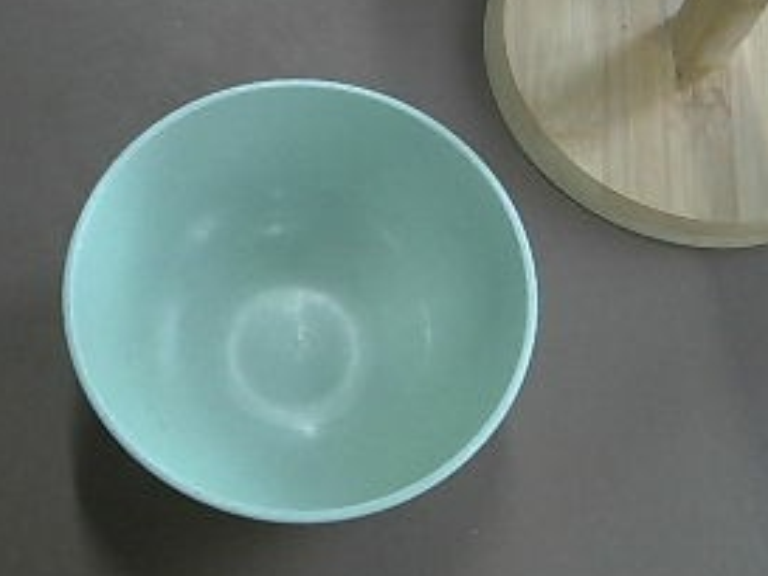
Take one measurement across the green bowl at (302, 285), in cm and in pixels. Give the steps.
True span ≈ 13.2 cm
Edges: (66, 302), (535, 302)
Apparent span = 535 - 66 = 469 px
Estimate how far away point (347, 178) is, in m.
0.403
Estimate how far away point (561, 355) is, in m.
0.422
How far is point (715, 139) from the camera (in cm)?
43.9
